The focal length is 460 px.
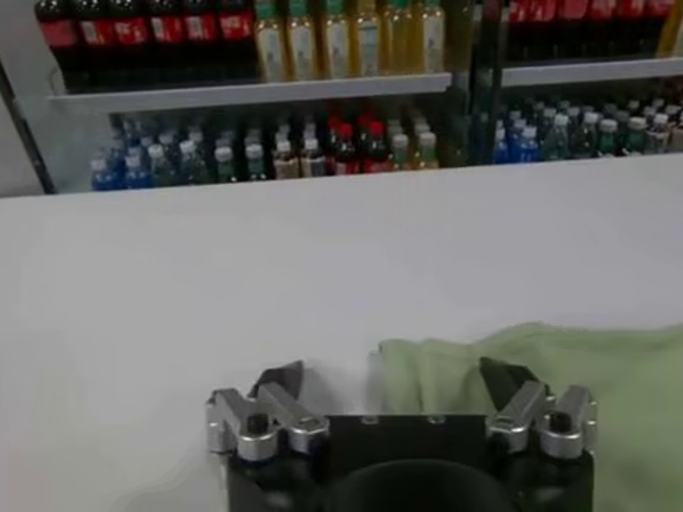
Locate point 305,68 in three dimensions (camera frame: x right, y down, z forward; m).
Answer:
(-0.080, -0.423, 1.043)

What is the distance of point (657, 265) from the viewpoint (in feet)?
0.952

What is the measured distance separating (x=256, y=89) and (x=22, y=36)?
476 mm

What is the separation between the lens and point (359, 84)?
3.403 ft

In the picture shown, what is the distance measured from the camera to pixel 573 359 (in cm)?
23.3

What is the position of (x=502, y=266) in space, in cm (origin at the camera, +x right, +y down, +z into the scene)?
(10.8, 0.7, 29.9)

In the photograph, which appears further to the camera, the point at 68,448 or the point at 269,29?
the point at 269,29

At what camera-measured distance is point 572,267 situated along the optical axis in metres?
0.293

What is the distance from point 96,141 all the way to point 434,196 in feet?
3.476

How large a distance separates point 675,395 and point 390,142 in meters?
1.025

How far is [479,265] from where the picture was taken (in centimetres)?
30.2

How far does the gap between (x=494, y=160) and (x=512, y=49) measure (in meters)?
0.265

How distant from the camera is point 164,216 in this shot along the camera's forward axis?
375mm

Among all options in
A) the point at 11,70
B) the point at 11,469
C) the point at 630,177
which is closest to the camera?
the point at 11,469

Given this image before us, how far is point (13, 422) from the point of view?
227 millimetres

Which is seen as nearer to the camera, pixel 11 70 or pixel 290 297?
pixel 290 297

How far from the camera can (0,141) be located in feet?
5.399

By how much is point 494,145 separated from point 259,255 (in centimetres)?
98.5

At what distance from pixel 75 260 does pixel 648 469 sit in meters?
0.362

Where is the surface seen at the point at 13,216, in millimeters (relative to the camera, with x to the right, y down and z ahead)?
(-267, -32, 387)

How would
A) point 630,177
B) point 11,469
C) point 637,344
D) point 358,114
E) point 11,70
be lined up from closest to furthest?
point 11,469
point 637,344
point 630,177
point 11,70
point 358,114

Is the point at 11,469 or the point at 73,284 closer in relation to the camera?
the point at 11,469

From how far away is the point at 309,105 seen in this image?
1.271 meters
